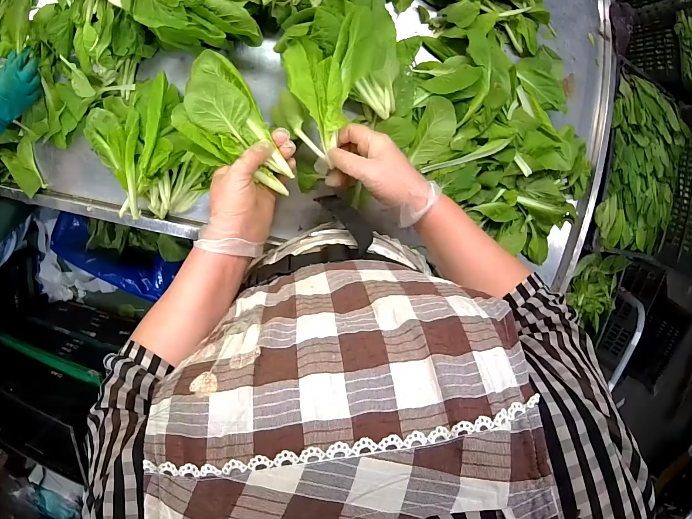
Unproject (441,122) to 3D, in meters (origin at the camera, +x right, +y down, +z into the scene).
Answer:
(0.136, -0.183, 0.455)

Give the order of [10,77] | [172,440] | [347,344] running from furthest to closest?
[10,77]
[347,344]
[172,440]

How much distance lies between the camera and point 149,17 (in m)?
0.305

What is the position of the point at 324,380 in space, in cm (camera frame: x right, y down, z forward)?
(-1.2, 7.6, 21.6)

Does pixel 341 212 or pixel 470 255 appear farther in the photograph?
pixel 341 212

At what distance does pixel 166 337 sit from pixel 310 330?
0.163 m

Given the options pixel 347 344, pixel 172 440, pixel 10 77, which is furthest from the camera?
pixel 10 77

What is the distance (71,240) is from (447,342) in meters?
0.856

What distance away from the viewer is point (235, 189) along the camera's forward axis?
0.346 metres

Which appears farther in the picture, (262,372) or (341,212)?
(341,212)

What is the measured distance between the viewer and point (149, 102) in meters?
0.391

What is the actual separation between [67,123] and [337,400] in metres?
0.543

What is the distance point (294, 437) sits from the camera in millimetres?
188

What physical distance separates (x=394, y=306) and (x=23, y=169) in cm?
62.5

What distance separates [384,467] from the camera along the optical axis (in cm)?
17.4

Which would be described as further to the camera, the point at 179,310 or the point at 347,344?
the point at 179,310

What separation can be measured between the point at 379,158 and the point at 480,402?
0.898 feet

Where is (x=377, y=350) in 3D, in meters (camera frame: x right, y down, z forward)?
(0.022, 0.059, 0.230)

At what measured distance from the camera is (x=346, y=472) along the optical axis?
0.172 metres

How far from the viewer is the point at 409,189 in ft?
1.227

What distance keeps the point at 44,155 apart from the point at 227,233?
41.4 centimetres

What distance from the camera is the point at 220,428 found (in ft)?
0.628

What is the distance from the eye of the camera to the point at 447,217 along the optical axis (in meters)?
0.374
